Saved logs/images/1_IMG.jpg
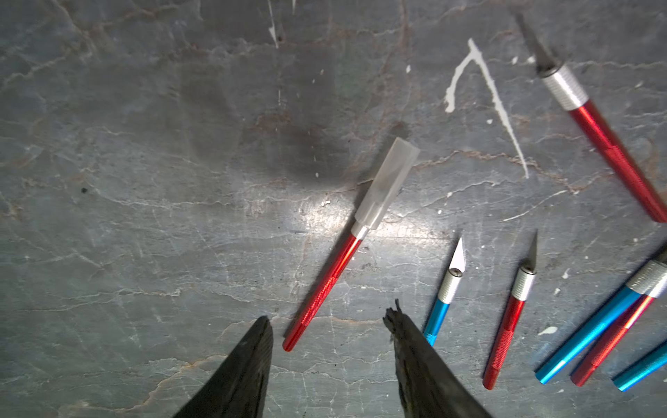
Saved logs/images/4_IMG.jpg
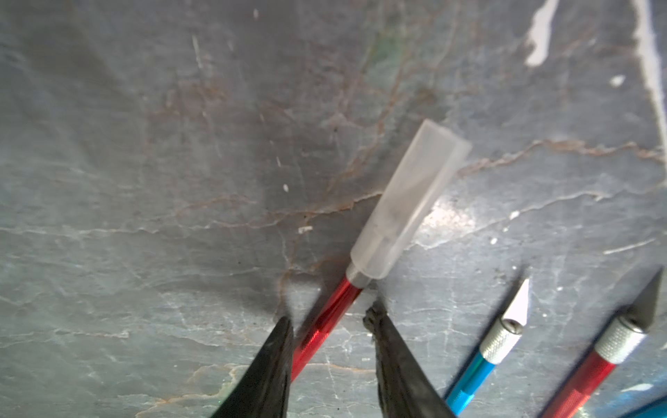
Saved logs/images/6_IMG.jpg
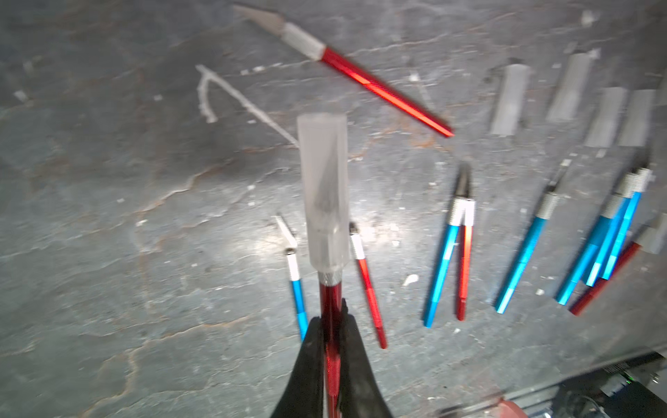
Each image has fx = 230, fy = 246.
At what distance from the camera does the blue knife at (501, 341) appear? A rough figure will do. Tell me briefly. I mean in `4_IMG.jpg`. Maybe 9 cm.
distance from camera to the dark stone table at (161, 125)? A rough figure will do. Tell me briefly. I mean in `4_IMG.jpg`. 6 cm or so.
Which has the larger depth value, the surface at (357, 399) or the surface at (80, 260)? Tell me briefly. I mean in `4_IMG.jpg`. the surface at (357, 399)
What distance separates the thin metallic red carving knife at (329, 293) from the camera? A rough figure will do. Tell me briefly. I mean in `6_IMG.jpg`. Depth: 8 cm.
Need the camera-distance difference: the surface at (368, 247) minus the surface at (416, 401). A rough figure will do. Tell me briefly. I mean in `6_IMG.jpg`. Roughly -8 cm.
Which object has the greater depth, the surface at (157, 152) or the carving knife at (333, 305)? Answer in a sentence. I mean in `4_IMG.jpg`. The carving knife at (333, 305) is deeper.
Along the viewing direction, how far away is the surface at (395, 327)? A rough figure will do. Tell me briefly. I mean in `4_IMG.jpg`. Maybe 9 cm.
